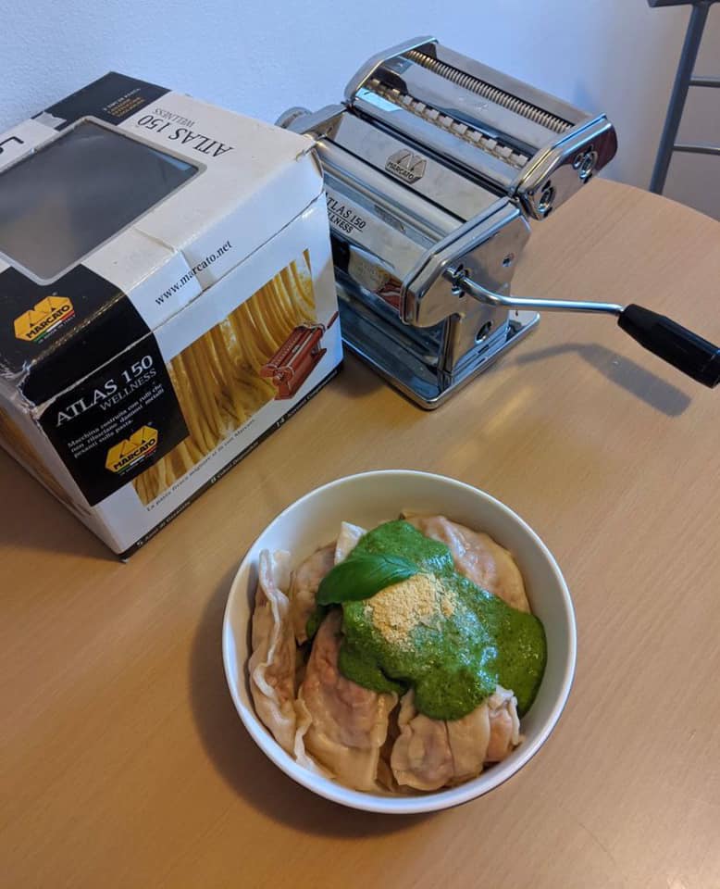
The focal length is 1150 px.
deeper object, the green pesto sauce seen at (x=444, y=644) vs the white ceramic bowl seen at (x=367, y=514) - the white ceramic bowl
range to the dumpling seen at (x=274, y=649) - 22.2 in
viewer distance to the spot at (x=604, y=357) - 28.4 in
sensor-to-spot at (x=26, y=707) distance - 23.4 in
